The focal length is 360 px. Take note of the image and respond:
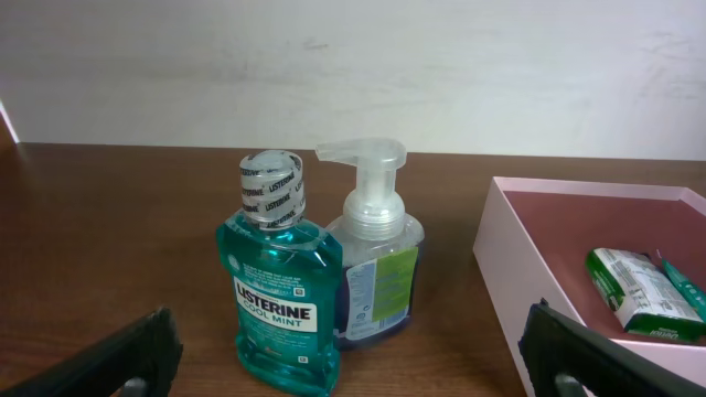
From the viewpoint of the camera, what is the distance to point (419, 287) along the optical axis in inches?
13.76

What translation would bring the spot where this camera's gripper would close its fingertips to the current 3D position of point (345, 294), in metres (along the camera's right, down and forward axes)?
(-0.005, 0.032, 0.150)

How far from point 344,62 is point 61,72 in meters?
0.443

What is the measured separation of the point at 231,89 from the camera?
1.873 feet

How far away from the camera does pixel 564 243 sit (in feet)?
1.261

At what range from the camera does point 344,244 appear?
236 mm

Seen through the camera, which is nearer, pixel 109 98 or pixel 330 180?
pixel 330 180

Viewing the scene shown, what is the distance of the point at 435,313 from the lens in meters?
0.322

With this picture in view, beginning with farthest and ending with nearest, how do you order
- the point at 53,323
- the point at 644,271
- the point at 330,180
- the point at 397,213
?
1. the point at 330,180
2. the point at 644,271
3. the point at 53,323
4. the point at 397,213

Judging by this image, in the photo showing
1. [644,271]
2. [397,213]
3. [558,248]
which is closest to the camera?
[397,213]

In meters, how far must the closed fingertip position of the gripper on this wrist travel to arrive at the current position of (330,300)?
0.114

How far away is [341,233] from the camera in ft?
0.790

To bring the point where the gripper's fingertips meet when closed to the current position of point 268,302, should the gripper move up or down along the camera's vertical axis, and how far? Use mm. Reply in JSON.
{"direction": "down", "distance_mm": 25}

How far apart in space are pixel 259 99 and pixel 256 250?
446 millimetres

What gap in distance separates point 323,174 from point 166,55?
30.3 centimetres

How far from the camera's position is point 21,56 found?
0.542 m

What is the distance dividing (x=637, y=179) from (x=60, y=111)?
3.089 ft

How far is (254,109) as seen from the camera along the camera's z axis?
1.926ft

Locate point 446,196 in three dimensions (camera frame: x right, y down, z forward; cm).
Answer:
(12.8, -0.3, 49.8)

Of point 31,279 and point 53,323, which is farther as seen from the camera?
point 31,279

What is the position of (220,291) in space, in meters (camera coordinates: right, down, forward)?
(-0.126, 0.087, 0.336)

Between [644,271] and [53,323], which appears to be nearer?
[53,323]

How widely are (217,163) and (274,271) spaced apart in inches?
16.63

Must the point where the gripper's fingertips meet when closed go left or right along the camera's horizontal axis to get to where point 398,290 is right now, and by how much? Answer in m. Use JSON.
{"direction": "right", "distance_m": 0.034}

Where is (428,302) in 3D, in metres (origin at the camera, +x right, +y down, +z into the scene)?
(0.069, 0.096, 0.332)

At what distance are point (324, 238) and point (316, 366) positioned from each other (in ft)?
0.322

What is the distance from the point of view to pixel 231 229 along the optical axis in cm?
20.1
